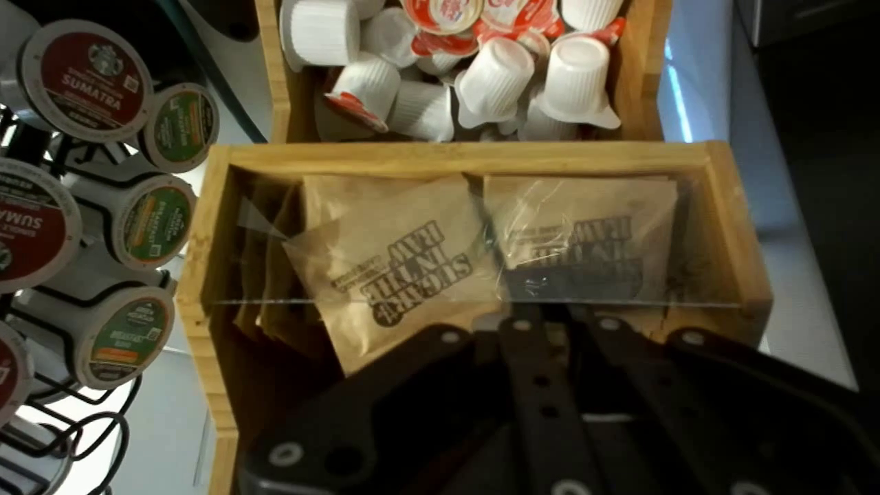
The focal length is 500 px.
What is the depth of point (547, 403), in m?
0.090
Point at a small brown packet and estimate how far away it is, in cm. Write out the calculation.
Location: (395, 269)
Opposite edges: (315, 303), (485, 240)
Span in pixels = sqrt((485 - 315)^2 + (303 - 240)^2) = 181 px
Actual span ≈ 5.9 cm
Distance = focal length * actual span / span in pixels = 500 * 5.9 / 181 = 16.3 cm
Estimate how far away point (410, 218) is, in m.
0.167
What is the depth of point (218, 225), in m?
0.153
